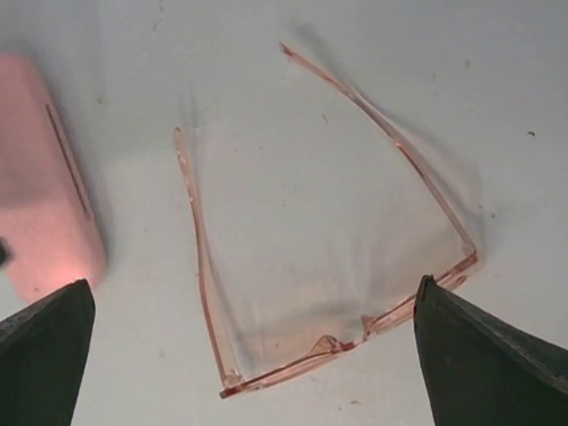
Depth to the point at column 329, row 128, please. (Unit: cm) 31.2
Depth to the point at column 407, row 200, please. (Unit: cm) 29.9
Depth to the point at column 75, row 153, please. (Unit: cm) 36.2
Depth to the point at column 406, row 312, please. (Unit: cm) 29.9
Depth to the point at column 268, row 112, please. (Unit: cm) 32.2
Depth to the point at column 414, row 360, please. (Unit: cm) 29.8
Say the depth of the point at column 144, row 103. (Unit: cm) 34.6
